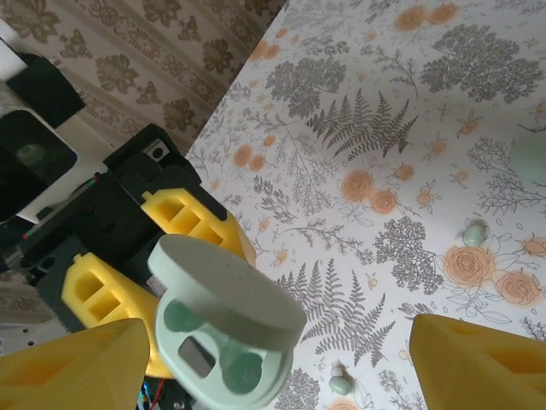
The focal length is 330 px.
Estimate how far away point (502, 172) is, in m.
0.315
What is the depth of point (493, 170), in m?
0.320
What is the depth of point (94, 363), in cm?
6.8
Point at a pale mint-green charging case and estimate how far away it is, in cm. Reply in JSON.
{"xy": [228, 326], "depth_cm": 9.0}
